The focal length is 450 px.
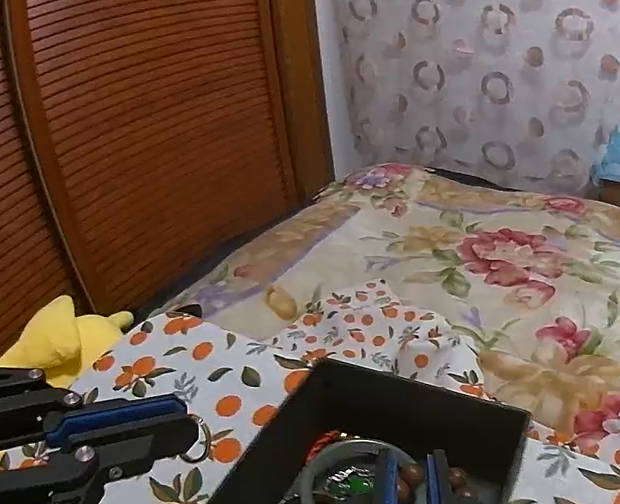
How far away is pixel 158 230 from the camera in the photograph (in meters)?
1.046

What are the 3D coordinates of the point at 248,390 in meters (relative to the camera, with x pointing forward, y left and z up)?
(0.329, 0.049, -0.103)

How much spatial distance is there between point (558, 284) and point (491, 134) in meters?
1.242

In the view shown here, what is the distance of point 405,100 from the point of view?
205.7cm

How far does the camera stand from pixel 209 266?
1.035 m

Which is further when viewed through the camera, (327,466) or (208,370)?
(208,370)

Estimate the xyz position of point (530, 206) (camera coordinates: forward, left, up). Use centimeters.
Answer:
(115.8, -60.9, 14.9)

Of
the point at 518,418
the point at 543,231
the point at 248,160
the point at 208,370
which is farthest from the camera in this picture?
the point at 248,160

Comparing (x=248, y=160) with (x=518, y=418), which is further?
(x=248, y=160)

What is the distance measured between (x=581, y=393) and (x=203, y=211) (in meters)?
0.959

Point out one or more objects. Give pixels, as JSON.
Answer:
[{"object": "ring", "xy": [199, 438]}]

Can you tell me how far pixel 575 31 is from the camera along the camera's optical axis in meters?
1.448

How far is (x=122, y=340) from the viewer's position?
43.7cm

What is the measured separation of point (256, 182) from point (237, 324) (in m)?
0.572

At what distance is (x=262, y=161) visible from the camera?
1.299m

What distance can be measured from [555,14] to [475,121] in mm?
634

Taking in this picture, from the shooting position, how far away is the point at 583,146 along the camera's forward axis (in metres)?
1.637

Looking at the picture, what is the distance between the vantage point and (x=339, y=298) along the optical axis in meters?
0.880
